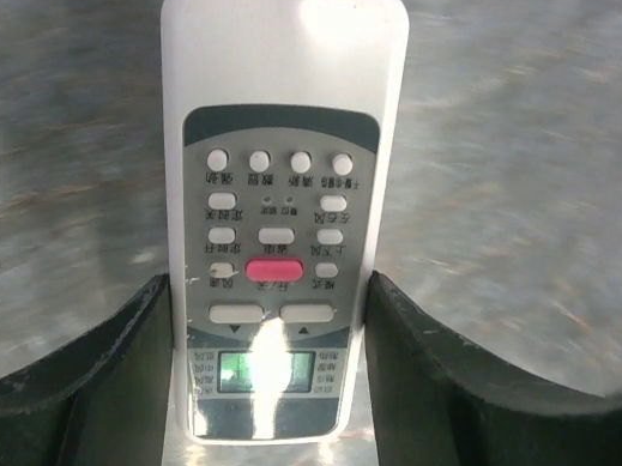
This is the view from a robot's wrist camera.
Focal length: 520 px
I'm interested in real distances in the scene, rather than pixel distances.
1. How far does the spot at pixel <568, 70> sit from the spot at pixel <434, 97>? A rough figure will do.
78 millimeters.
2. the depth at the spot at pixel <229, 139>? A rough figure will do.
116 millimeters.
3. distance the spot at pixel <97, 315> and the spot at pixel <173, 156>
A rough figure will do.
85 millimeters.
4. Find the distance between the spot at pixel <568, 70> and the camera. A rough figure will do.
242 millimeters.
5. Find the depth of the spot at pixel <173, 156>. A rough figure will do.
117 millimeters.
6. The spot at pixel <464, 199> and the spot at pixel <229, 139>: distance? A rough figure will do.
153 millimeters.
